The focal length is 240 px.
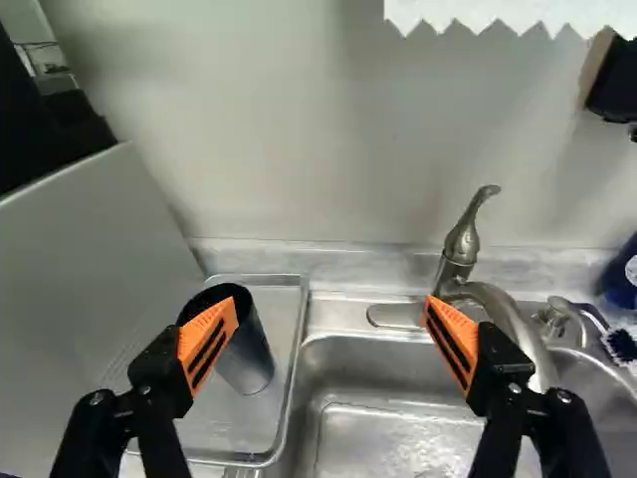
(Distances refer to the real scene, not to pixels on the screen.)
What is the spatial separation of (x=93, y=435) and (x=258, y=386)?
0.308 m

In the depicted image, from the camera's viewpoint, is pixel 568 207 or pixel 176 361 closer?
pixel 176 361

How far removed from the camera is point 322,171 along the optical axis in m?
0.409

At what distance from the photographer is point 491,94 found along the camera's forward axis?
0.314 meters

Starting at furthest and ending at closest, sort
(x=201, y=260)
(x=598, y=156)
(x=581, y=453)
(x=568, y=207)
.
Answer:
(x=201, y=260) → (x=568, y=207) → (x=598, y=156) → (x=581, y=453)

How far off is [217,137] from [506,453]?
0.469m

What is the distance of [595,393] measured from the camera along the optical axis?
0.366 metres

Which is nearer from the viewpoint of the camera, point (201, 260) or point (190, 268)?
point (190, 268)

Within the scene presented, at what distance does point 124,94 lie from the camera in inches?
14.24

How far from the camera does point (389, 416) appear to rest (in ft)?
1.612

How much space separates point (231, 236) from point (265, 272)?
0.107 meters

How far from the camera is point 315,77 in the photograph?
32.4cm

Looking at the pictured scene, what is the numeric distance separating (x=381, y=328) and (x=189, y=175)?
45.6 cm

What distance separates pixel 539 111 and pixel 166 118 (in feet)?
1.816

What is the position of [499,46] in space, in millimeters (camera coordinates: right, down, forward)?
(208, -245, 281)

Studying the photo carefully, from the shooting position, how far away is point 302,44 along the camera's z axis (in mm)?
303

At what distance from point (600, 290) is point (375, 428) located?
52.4cm

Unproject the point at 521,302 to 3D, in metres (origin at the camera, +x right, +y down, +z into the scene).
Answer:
(0.388, 0.108, 0.475)

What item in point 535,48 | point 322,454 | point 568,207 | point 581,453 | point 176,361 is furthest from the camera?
point 322,454

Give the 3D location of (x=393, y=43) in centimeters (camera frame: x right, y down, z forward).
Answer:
(8.2, -25.5, 29.2)

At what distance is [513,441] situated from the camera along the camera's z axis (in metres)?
0.084

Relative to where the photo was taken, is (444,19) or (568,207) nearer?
(444,19)

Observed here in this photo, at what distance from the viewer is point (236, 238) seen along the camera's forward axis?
52.3cm
